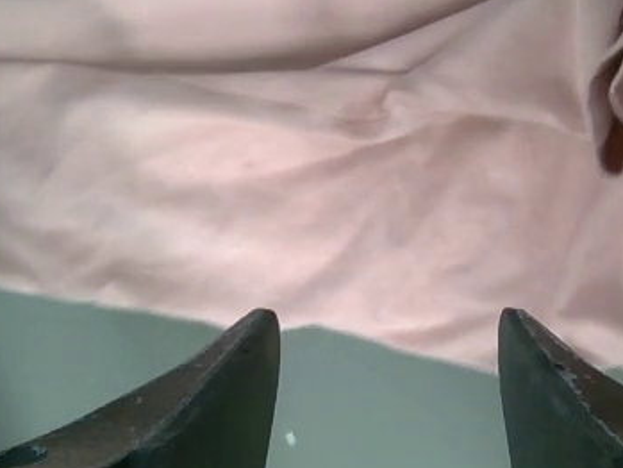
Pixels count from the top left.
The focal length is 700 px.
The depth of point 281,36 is 27.1 centimeters.
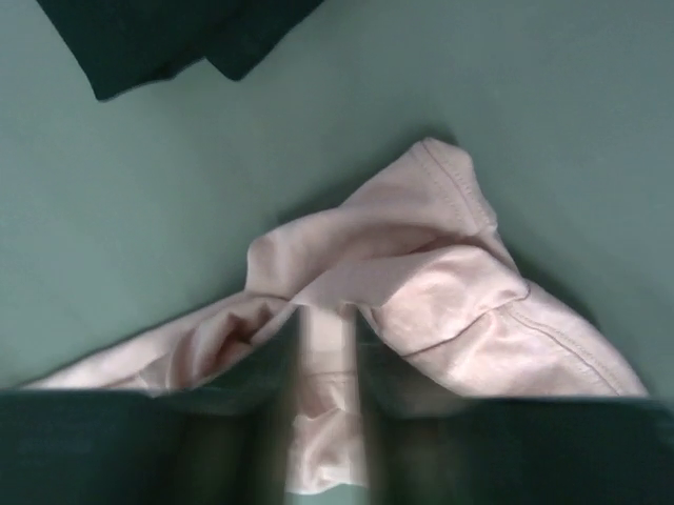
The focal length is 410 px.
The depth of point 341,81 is 16.1 centimeters.
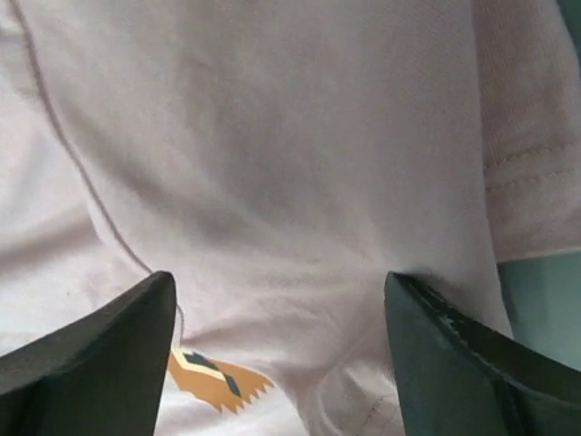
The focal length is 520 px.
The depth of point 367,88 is 11.7 centimeters.
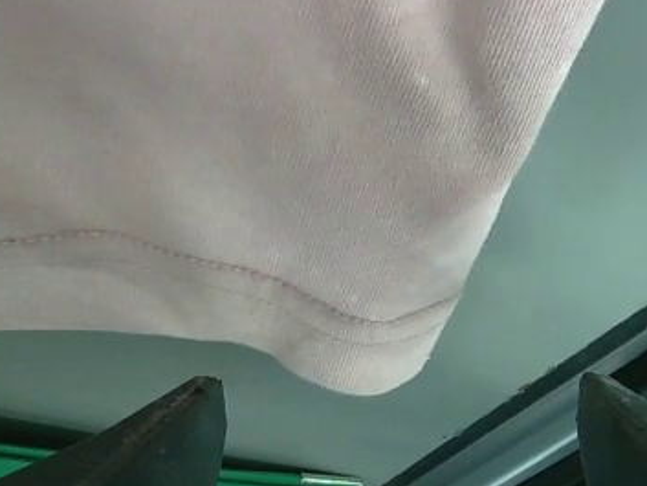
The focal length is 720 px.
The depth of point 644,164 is 15.0 centimeters.
